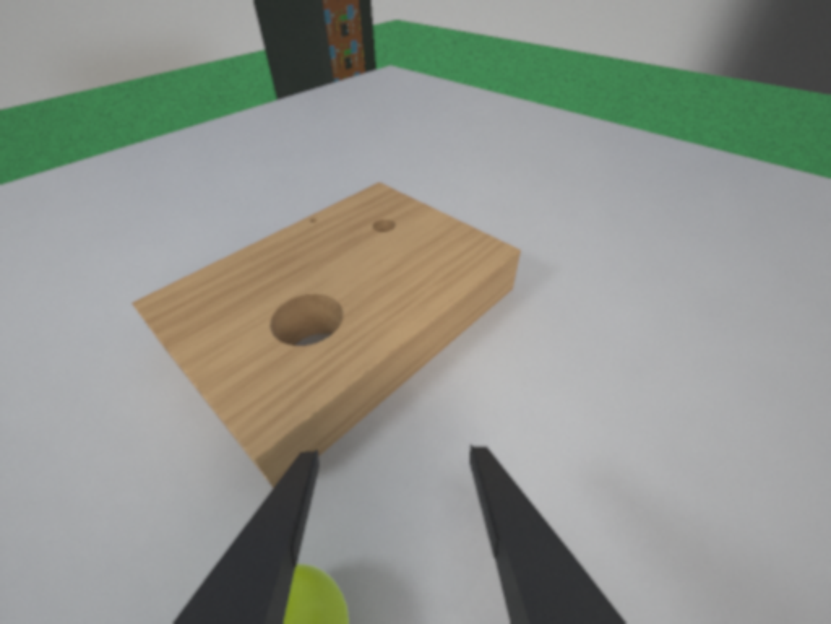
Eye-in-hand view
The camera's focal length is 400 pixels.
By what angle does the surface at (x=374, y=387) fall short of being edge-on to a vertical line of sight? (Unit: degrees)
0 deg
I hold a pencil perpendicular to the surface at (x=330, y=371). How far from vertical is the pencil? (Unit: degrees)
0 deg
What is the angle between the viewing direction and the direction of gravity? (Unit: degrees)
45 deg
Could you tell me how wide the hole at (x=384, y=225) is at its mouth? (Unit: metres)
0.016 m
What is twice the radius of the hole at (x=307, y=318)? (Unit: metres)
0.039 m
